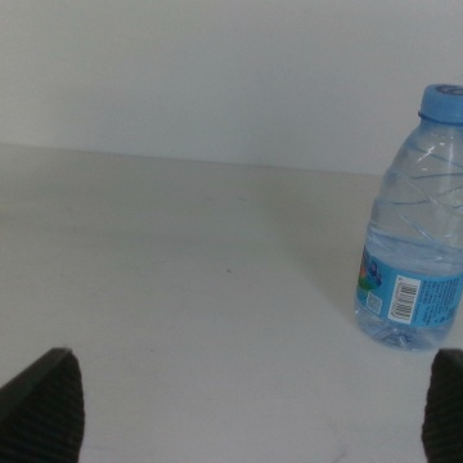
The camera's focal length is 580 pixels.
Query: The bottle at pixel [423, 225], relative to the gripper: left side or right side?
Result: right
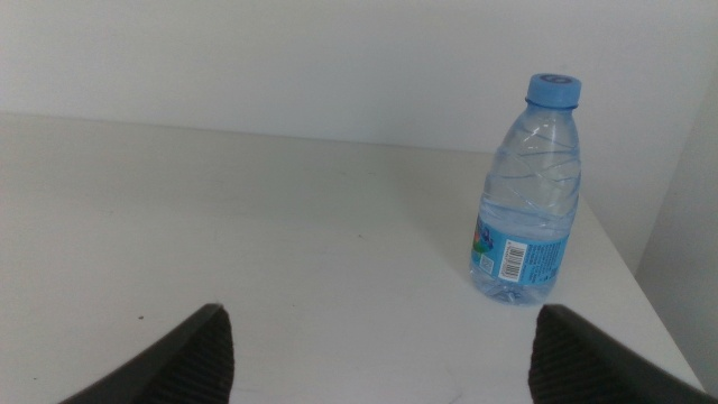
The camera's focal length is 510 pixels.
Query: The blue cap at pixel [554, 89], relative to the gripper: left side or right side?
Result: right
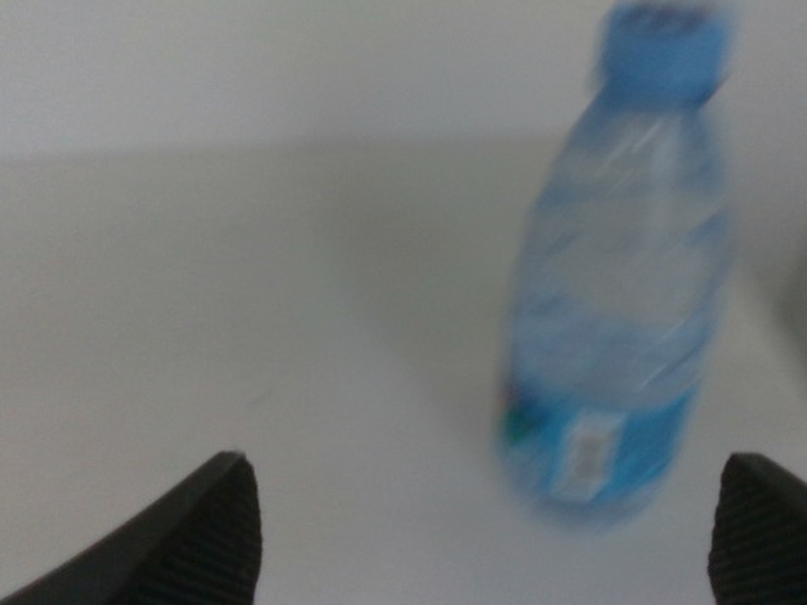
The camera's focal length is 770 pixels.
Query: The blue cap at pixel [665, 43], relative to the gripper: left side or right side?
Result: right
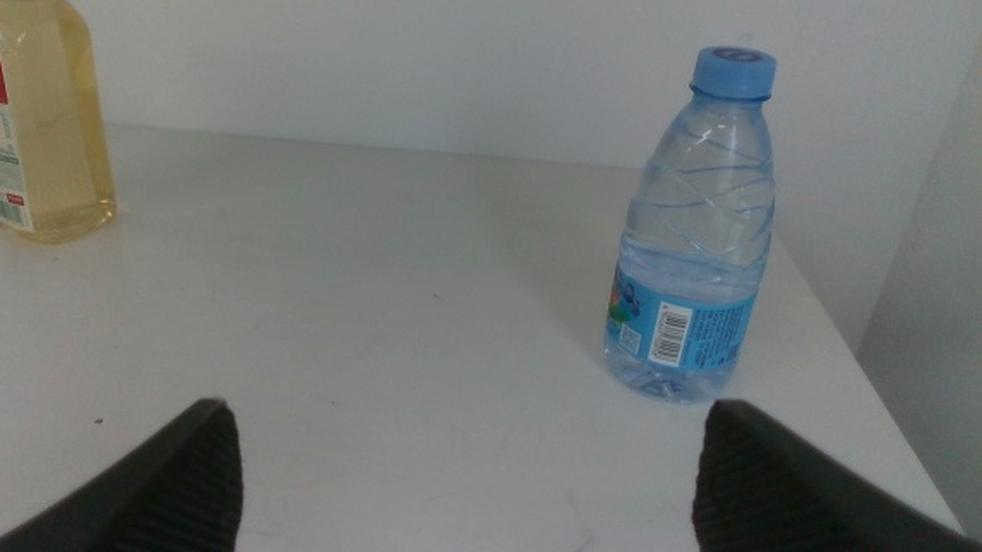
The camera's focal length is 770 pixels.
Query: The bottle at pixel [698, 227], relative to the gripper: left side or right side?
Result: right
